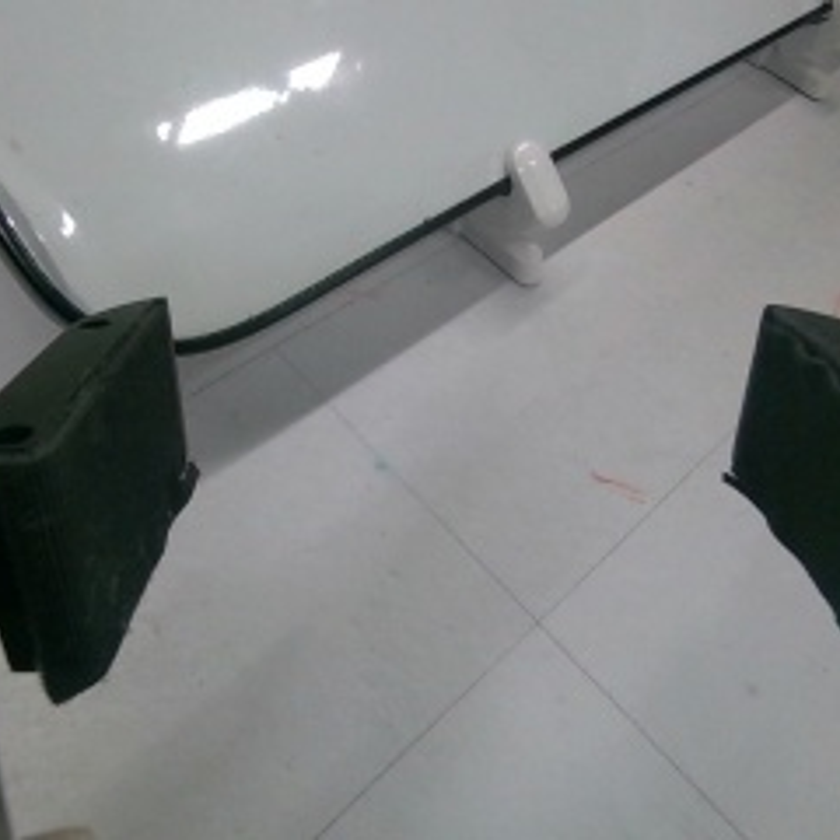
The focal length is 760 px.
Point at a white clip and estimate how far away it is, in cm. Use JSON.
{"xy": [502, 225], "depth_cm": 20.6}
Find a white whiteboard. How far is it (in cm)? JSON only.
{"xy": [211, 145], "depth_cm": 15.1}
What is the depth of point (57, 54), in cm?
13.6
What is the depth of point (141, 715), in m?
0.14
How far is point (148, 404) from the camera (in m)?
0.10
